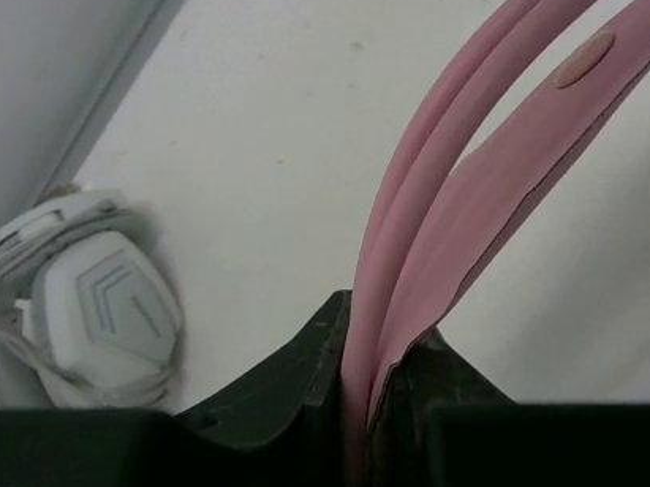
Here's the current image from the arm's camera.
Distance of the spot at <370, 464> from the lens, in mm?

100

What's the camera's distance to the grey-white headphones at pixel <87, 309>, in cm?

42.8

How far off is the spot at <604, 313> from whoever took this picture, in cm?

32.3

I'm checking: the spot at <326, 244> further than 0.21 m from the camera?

Yes.

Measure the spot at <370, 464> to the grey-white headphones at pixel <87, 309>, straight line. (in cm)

36.6

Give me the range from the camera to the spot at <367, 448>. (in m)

0.101

